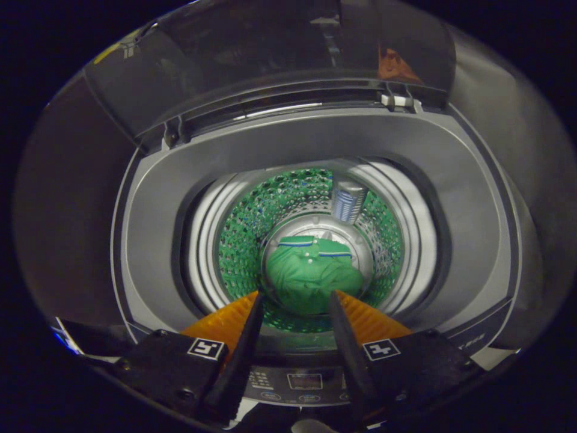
Input: Assess if the point at 374,335 is at a larger distance from the camera than the point at 268,132.
(A) Yes
(B) No
Output: B
Input: does the camera sit more than 30 cm from the point at 148,180
(A) Yes
(B) No
Output: B
Input: Would the point at 226,342 be more than 17 cm from the camera in this shot?
(A) No
(B) Yes
Output: A
Input: Check which of the point at 391,341 and the point at 359,312 is farther from the camera.
(A) the point at 391,341
(B) the point at 359,312
Output: B
